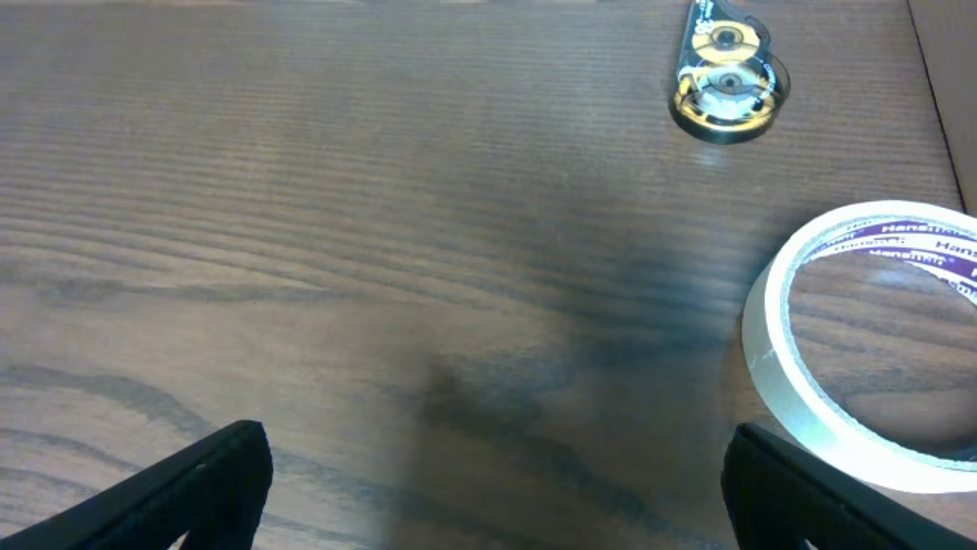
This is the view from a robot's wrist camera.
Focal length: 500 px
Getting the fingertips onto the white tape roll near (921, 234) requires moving 6 inches to the right, 0 inches up and 3 inches forward.
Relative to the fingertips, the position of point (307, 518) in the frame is lower.
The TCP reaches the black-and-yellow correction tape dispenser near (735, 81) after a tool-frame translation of 4 inches to the right, 2 inches up and 6 inches forward.
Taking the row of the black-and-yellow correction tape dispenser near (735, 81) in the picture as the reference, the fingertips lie below it.
